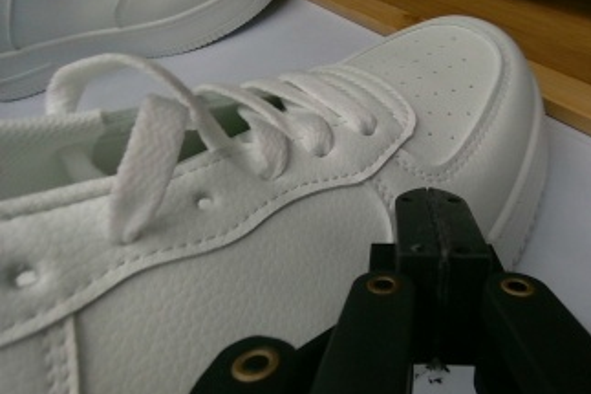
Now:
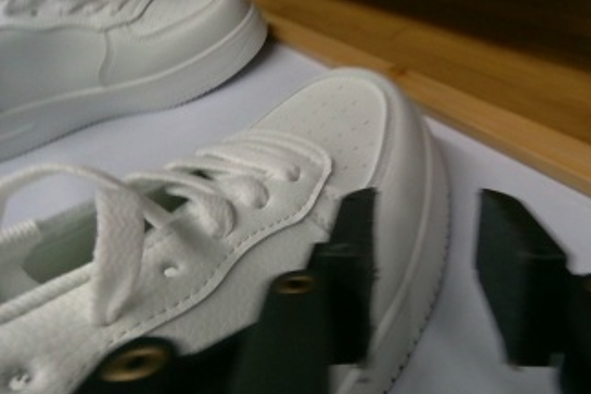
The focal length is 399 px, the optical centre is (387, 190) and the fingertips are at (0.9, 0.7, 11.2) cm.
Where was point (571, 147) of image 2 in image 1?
[581, 90]
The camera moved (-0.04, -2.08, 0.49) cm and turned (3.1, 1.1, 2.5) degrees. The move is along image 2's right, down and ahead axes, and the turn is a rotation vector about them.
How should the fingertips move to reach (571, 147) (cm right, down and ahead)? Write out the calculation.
Match in image 1: (581, 90)
Lens distortion: small
Corrected for the turn = (581, 90) rotated by (-3.1, -1.1, -2.5) degrees = (565, 105)
Shift in y = 105 - 147 = -42 px
Pixels from centre = 105 - 190 = -85 px
Depth = (focal length * move down - pixels from centre * move ahead) / shift = (399 * (-2.08) - (-85) * 0.49) / (-42) = (-829.92 - (-41.65)) / (-42) = -788.27 / (-42) = 18.8 cm
Right of the camera = (x - centre x) * depth / focal length = (571 - 387) * 18.8 / 399 = 8.7 cm
Down from the camera = (y - centre y) * depth / focal length = (147 - 190) * 18.8 / 399 = -2.0 cm
Offset = (right, down, depth) - fingertips = (8.7, -2.0, 18.8) - (0.9, 0.7, 11.2) = (7.8, -2.7, 7.6) cm
Would the fingertips close on that exact spot? no
